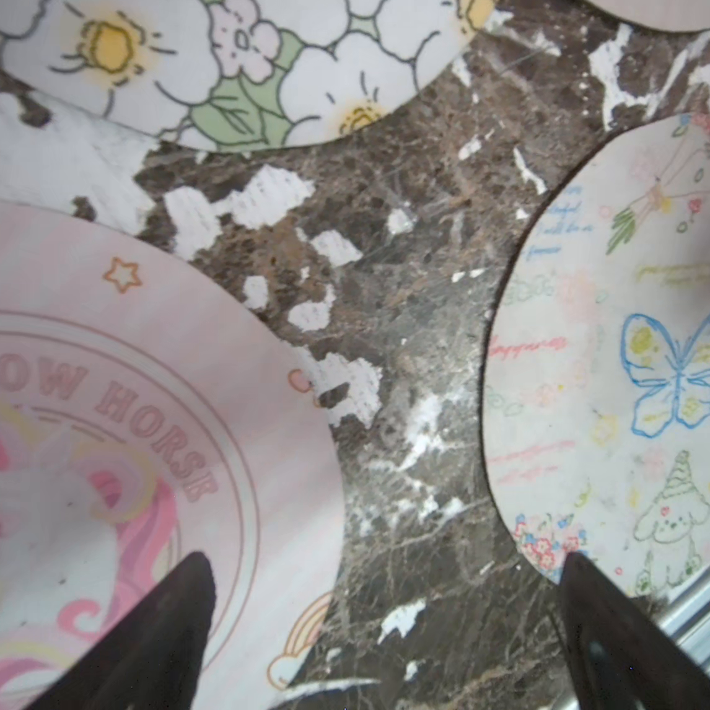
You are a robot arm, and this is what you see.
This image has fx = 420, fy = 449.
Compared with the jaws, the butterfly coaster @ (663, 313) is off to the right.
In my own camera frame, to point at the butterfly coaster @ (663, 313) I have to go up.
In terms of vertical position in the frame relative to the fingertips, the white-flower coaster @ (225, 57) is further up.
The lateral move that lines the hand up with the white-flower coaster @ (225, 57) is 4.2 cm left.
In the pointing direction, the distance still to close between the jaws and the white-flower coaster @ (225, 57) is 6.4 cm.
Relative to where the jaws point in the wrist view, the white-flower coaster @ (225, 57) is 9.9 cm up.
